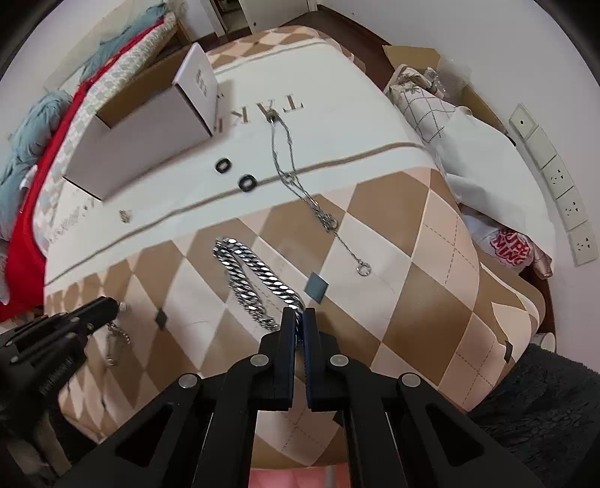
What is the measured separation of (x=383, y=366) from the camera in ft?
0.388

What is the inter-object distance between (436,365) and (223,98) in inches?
12.41

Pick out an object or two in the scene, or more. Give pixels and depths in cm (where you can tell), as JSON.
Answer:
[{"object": "long thin necklace", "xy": [300, 192]}, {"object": "small earring", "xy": [125, 215], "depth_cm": 19.0}, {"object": "thick silver curb chain", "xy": [265, 273]}]

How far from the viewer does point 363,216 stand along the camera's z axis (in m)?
0.144

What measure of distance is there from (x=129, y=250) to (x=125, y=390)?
5.26 inches

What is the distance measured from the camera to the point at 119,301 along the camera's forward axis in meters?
0.164

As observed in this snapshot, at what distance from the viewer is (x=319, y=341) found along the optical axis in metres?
0.089

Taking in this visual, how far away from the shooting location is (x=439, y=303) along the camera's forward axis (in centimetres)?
11.8

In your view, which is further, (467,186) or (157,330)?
(467,186)

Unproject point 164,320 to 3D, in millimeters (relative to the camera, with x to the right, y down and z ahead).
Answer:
(-102, 50, 151)

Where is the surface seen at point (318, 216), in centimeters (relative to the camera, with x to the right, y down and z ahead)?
(1.3, -2.6, 15.0)

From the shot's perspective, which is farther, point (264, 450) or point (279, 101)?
point (279, 101)

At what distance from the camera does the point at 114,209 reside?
19.8cm

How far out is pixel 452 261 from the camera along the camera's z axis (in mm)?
121

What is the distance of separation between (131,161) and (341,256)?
22.5 cm

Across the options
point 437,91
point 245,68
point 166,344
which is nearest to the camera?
point 166,344

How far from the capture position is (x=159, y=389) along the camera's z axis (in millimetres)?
136

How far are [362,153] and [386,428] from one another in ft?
0.546
